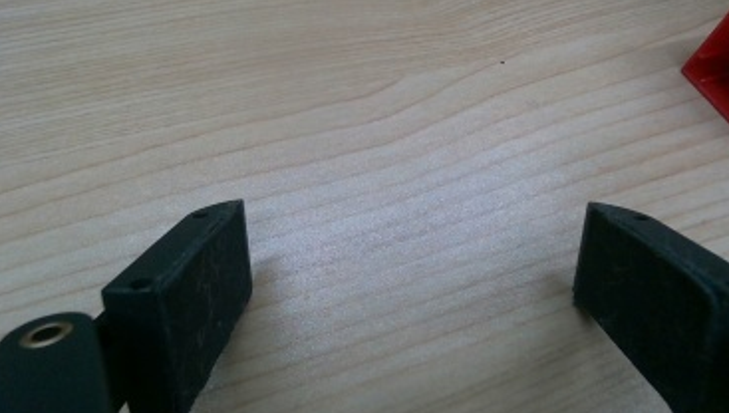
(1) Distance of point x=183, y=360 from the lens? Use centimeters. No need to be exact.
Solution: 6 centimeters
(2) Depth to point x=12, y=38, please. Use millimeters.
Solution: 143 millimeters
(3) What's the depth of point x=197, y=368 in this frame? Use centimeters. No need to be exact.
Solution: 7 centimeters
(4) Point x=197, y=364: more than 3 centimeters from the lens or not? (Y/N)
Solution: Y
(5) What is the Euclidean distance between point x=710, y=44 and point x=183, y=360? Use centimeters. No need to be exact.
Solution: 16 centimeters
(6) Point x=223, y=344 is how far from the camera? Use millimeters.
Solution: 77 millimeters
